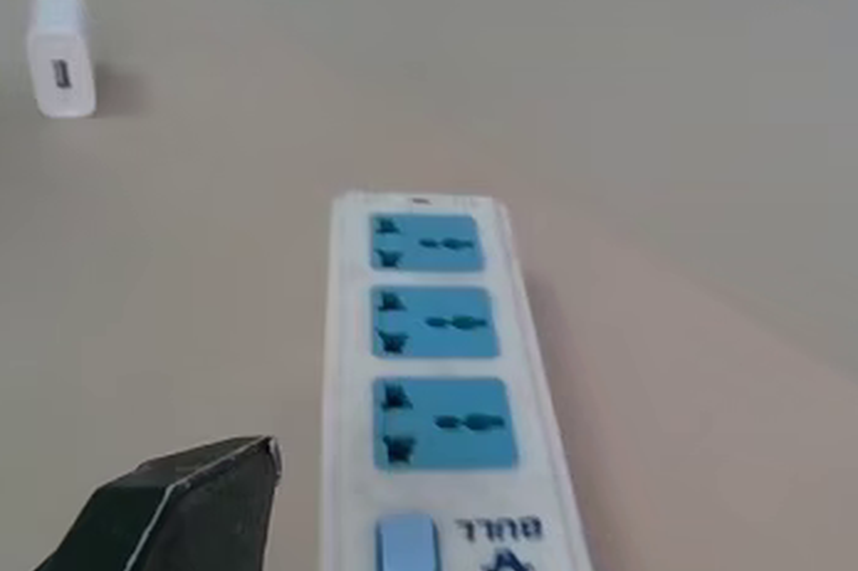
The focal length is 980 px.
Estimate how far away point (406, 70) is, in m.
0.497
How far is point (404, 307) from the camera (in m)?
0.271
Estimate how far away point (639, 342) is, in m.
0.339
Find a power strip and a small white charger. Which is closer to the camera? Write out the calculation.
Power strip: pixel (443, 441), depth ≈ 22.9 cm
Small white charger: pixel (58, 53), depth ≈ 39.2 cm
Comparison: 22.9 < 39.2
Answer: power strip
